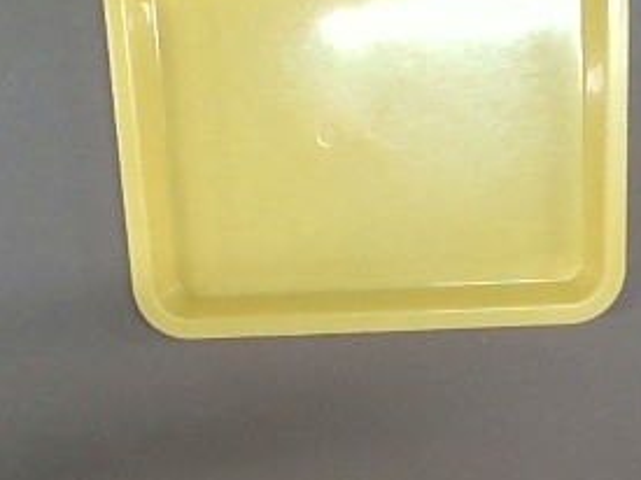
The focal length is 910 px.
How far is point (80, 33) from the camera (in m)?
0.604
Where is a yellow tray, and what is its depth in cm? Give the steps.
Position in the image: (374, 110)
Edges: (120, 136), (626, 114)
Apparent span = sqrt((626 - 120)^2 + (136 - 114)^2) = 506 px
True span ≈ 32.9 cm
Distance = focal length * true span / apparent span = 910 * 32.9 / 506 = 59.2 cm
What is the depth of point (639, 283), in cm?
62.8
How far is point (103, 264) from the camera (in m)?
0.639
